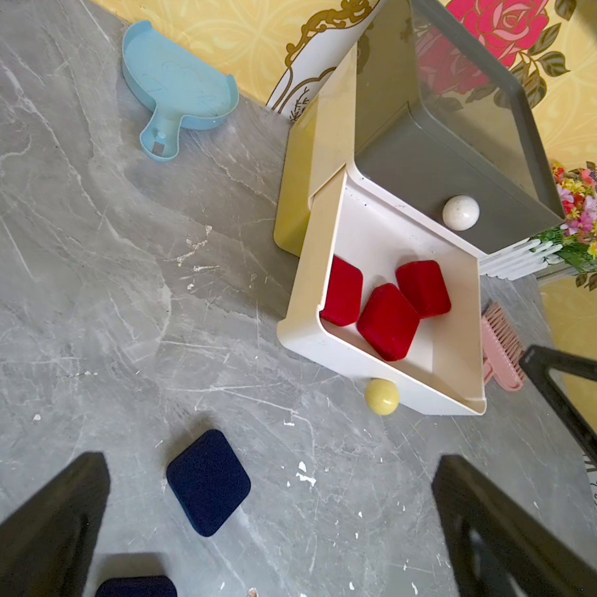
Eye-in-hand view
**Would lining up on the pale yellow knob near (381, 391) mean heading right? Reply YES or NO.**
YES.

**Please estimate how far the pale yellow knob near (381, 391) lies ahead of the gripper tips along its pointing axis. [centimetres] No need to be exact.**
16 cm.

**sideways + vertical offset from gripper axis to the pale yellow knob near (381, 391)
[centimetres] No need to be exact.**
Right: 10 cm, then down: 12 cm.

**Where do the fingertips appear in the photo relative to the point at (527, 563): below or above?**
Above.

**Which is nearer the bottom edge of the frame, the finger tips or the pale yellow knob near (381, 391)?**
The finger tips.

